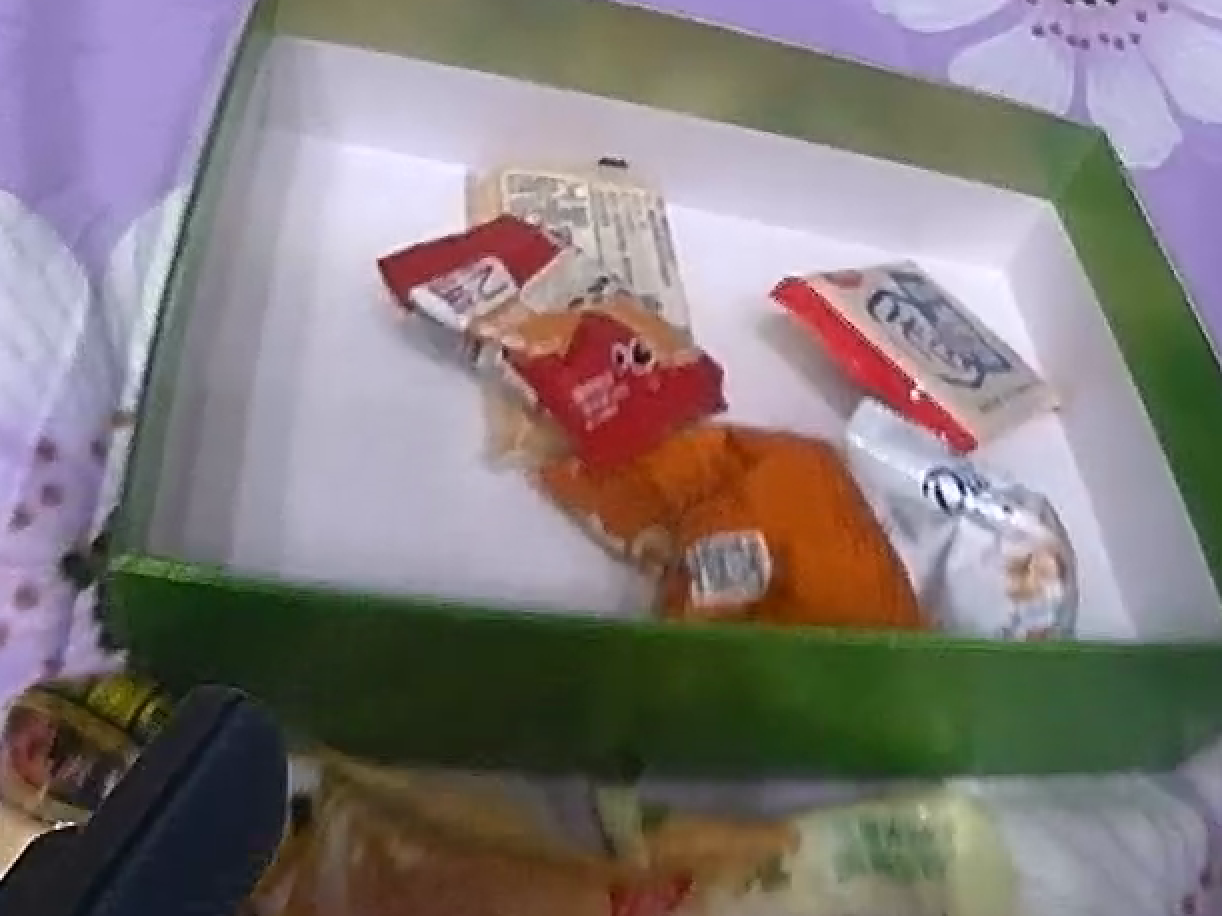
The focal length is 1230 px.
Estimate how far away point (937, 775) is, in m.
0.279
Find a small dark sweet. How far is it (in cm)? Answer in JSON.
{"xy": [75, 741], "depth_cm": 16.5}
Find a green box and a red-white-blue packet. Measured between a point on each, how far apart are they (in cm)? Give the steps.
Green box: at (1195, 361), depth: about 33.7 cm
Red-white-blue packet: at (925, 351), depth: about 34.4 cm
Difference across the image: about 7.7 cm
Depth difference = 34.4 - 33.7 = 0.7 cm
Distance = sqrt(difference across the image^2 + depth difference^2) = sqrt(7.7^2 + 0.7^2) = 7.7 cm
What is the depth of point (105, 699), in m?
0.177
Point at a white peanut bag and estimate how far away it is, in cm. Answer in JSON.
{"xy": [995, 551], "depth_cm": 28.5}
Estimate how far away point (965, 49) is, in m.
0.553
